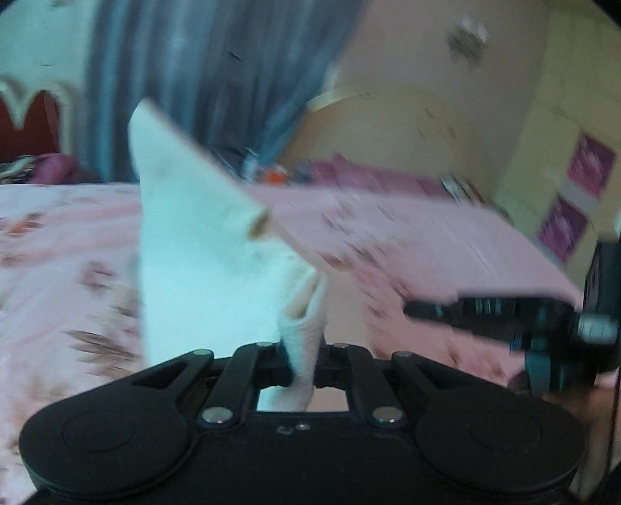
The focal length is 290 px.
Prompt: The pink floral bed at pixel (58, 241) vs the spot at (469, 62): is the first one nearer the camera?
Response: yes

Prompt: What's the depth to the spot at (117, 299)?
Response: 258 mm

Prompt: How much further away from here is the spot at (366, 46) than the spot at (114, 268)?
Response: 978 mm

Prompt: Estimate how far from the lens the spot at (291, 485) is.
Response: 44 mm

